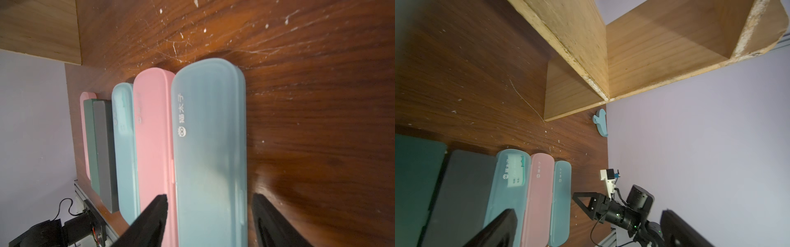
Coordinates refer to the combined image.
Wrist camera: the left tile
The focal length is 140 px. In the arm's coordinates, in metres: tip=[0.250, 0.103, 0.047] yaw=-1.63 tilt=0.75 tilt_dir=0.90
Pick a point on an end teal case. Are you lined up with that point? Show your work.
End teal case: pixel (209, 128)
Spot straight below the gripper: (225, 192)
Gap right in the image ≈ -0.016 m
Gap up in the image ≈ 0.046 m
Image right, in the arm's axes = (cos(yaw), sin(yaw)) = (cos(-1.63), sin(-1.63)) = (-0.059, -0.998)
Image up, in the arm's axes = (-sin(yaw), cos(yaw)) = (0.998, -0.059)
Move = gap right × image right + gap up × image up = -0.016 × (-0.059, -0.998) + 0.046 × (0.998, -0.059) = (0.047, 0.013) m
Target = tip + move = (0.250, 0.103) + (0.047, 0.013) = (0.297, 0.116) m
Length of the move = √(0.047² + 0.013²) = 0.049 m
Lined up (within 0.02 m)? 0.049 ≥ 0.02, so no
